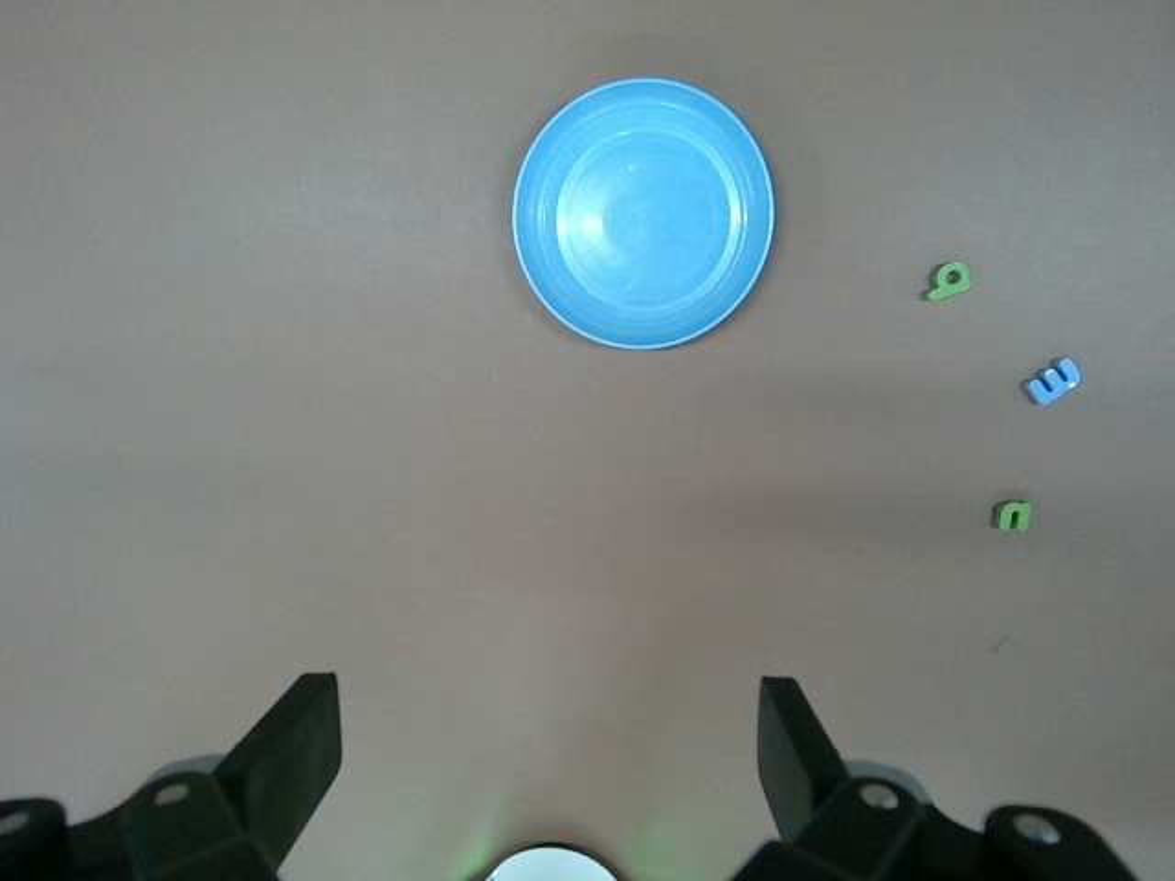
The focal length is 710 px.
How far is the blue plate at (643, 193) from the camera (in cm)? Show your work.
True span: about 19.8 cm
Opposite edges: (644, 79), (644, 347)
Span in pixels = 347 - 79 = 268 px
Depth = focal length * true span / span in pixels = 710 * 19.8 / 268 = 52.5 cm
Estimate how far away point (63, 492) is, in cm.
64.6
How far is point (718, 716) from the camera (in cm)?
65.0
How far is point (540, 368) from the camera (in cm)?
59.4
